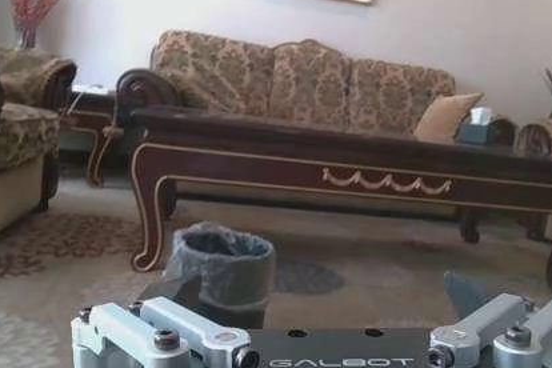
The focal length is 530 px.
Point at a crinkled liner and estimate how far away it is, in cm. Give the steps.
Position in the image: (234, 262)
Opposite edges: (174, 253), (273, 281)
Apparent size = sqrt((273 - 174)**2 + (281 - 253)**2) = 103 px
Real size ~ 22.5 cm
Distance from the camera = focal length * real size / apparent size = 530 * 22.5 / 103 = 115.8 cm
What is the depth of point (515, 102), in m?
4.125
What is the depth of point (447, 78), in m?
3.705
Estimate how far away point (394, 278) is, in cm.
195.8
